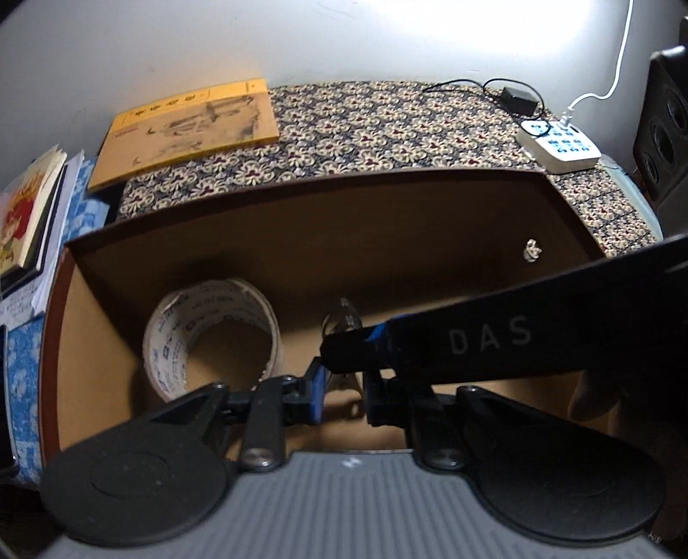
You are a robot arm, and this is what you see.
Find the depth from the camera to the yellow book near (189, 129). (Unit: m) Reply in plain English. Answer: In camera coordinates, the yellow book near (189, 129) has a depth of 0.325 meters.
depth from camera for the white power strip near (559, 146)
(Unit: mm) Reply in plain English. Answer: The white power strip near (559, 146) sits 369 millimeters from the camera.
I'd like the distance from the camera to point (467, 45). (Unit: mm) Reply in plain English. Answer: In camera coordinates, point (467, 45) has a depth of 423 millimeters.
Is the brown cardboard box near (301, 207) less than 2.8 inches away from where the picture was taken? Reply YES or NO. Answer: NO
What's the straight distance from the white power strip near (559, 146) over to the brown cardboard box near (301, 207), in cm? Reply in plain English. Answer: Measured point to point, the white power strip near (559, 146) and the brown cardboard box near (301, 207) are 42.1 centimeters apart.
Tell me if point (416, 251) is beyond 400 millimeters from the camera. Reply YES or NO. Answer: NO
